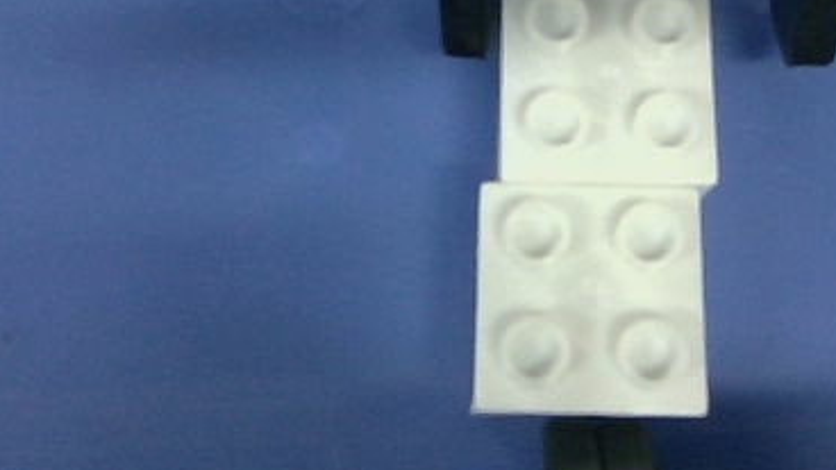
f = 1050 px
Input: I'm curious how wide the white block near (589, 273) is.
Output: 0.031 m
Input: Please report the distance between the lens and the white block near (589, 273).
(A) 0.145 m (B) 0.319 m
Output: A
